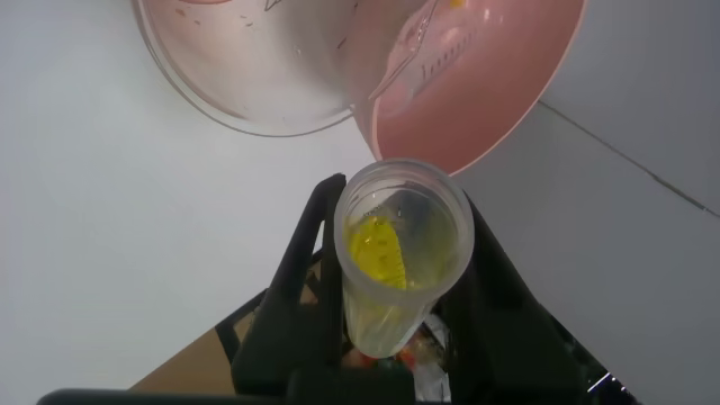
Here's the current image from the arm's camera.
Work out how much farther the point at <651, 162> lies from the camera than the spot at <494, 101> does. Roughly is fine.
Approx. 6 cm
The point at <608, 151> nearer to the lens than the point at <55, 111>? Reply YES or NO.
NO
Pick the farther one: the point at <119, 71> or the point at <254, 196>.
The point at <254, 196>
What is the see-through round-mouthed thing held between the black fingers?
It looks like a small clear plastic tube or vial with something yellow inside.
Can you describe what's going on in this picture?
A black gripper holds a clear tube with something yellow in it above a pale surface, near a pink container and a round clear dish.
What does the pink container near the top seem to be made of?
It seems to be made of smooth plastic.
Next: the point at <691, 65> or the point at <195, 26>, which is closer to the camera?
The point at <195, 26>
